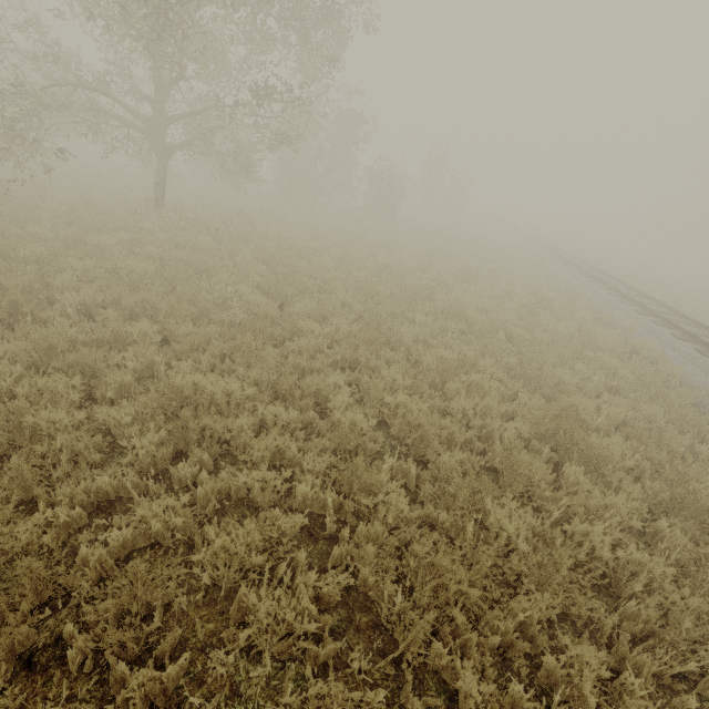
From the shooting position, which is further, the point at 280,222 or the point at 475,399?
the point at 280,222

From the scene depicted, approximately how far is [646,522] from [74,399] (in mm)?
7493

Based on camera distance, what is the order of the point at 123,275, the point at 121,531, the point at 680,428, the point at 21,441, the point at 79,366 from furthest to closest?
the point at 123,275 > the point at 680,428 > the point at 79,366 > the point at 21,441 > the point at 121,531

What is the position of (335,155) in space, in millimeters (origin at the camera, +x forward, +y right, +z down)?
(24719, -1352, -13866)

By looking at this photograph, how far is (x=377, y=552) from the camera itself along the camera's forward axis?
3.33 metres

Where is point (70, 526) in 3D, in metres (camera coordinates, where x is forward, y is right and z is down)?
(3.30, -2.64, 1.60)

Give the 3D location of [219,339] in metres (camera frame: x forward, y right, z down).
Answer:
(6.63, -2.52, -0.28)

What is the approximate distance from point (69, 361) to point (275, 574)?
12.8 ft

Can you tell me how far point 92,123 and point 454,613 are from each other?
1732 cm

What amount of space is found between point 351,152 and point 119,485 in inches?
1013

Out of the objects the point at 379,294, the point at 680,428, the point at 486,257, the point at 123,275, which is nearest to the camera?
the point at 680,428

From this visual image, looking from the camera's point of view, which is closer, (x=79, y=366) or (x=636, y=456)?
(x=79, y=366)

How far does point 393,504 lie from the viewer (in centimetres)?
377

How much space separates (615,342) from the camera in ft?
30.5

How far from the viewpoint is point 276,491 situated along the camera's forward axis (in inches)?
151

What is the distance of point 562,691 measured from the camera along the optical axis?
9.48ft

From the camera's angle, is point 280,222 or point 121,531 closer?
point 121,531

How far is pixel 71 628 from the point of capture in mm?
2564

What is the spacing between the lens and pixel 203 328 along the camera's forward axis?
6.62 m

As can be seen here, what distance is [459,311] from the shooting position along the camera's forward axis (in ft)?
33.0

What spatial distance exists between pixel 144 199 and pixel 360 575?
16.4m

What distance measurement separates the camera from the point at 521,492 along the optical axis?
16.0ft
